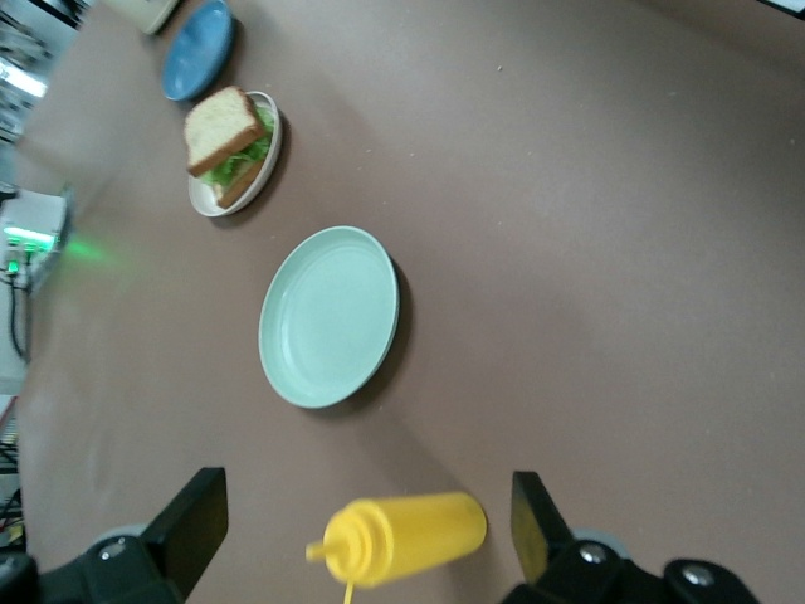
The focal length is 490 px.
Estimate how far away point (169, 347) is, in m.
0.725
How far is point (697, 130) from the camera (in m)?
0.373
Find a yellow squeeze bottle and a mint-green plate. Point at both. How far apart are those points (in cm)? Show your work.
Yellow squeeze bottle: at (379, 541), depth ≈ 28.6 cm
Mint-green plate: at (331, 307), depth ≈ 54.3 cm
Difference in the image plane ≈ 15.2 cm
Depth difference = 54.3 - 28.6 = 25.7 cm
Total distance = √(difference in the image plane² + depth difference²) = √(15.2² + 25.7²) = 29.9 cm
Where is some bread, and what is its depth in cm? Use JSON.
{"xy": [222, 125], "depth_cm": 68.9}
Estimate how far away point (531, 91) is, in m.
0.471
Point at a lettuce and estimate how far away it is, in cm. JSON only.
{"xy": [222, 175], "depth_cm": 70.4}
